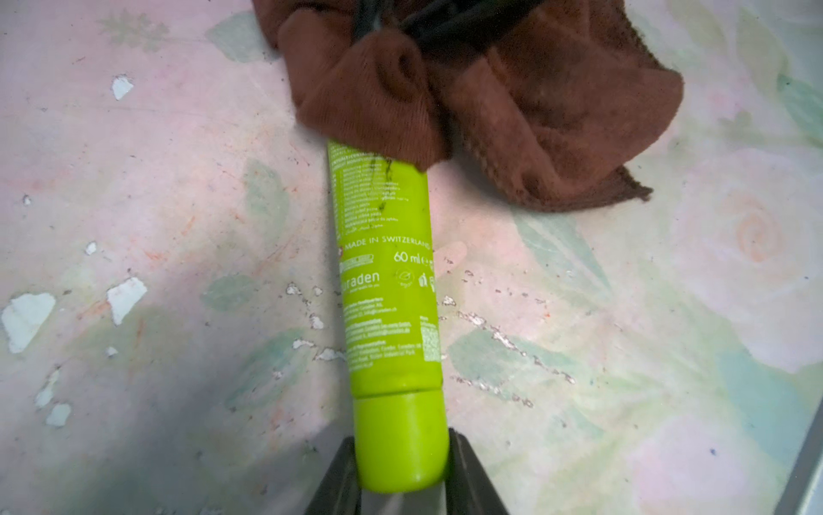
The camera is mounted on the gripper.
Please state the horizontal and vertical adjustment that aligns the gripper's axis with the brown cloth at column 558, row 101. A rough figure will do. Aligning the claw with the brown cloth at column 558, row 101 in the gripper frame takes 7 centimetres to the right and 9 centimetres up.
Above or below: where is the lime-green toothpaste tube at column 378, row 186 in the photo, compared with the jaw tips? The lime-green toothpaste tube at column 378, row 186 appears above the jaw tips in the photo.
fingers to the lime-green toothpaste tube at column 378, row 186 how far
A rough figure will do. 8 centimetres, roughly.
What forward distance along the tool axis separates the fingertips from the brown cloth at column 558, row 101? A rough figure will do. Something like 8 centimetres.
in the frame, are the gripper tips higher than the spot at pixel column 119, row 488 Yes.
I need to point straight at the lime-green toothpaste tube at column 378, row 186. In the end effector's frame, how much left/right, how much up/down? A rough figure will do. In the gripper's frame, pointing the fingers straight at the lime-green toothpaste tube at column 378, row 186 calls for a shift of 1 centimetre to the left and 7 centimetres up.
